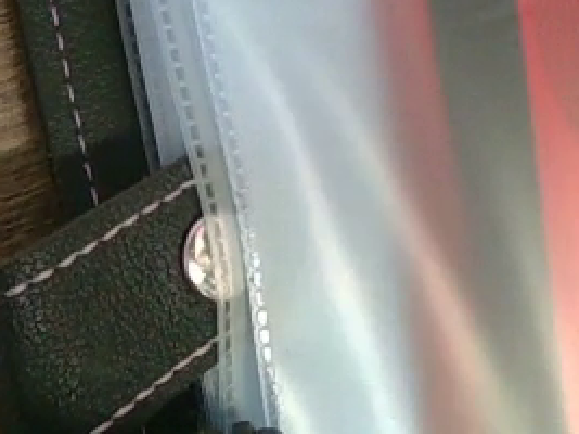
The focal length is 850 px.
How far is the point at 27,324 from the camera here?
7.8cm

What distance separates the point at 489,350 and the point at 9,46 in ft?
0.222

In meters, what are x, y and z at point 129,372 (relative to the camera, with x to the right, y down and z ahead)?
(-0.016, 0.015, 0.084)

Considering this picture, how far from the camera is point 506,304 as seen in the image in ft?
0.355

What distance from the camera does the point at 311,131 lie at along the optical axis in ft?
0.315

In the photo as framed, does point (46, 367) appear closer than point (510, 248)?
Yes

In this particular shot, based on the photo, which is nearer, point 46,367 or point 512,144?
point 46,367

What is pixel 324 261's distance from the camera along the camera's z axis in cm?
9.7

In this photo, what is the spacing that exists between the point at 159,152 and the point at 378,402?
0.039 metres

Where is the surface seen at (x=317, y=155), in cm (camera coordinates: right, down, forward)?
(0.3, -0.7, 9.6)

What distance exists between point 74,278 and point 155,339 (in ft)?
0.036

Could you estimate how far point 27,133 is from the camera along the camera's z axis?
0.093 m

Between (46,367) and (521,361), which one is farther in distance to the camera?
(521,361)

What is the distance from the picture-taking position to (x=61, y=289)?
8.0cm

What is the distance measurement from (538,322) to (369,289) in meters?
0.024

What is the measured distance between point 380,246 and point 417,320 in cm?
1.0

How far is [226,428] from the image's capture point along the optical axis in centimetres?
9.4

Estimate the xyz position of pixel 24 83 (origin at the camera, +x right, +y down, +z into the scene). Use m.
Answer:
(-0.030, -0.015, 0.093)

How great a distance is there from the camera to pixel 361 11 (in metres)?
0.100

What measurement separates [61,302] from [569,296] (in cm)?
6.5

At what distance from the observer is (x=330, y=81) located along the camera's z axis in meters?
0.097
